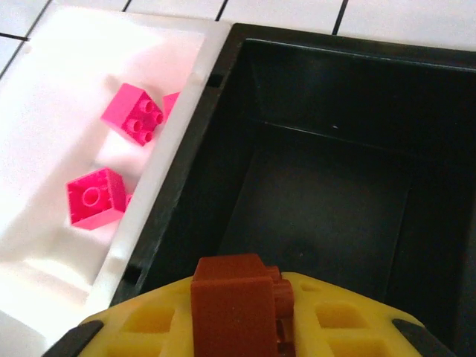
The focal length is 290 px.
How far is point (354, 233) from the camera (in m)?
0.172
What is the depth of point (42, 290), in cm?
15.9
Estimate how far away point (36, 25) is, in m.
0.302
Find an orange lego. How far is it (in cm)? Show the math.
Pixel: (234, 305)
Opposite edges: (191, 307), (293, 304)
Size in pixels = sqrt((293 - 191)^2 + (307 - 304)^2) = 102 px
Actual size: about 2.4 cm
Distance from the camera = focal length * actual size / size in pixels = 290 * 2.4 / 102 = 6.8 cm
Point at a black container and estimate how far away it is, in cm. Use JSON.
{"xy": [327, 201], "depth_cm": 18.1}
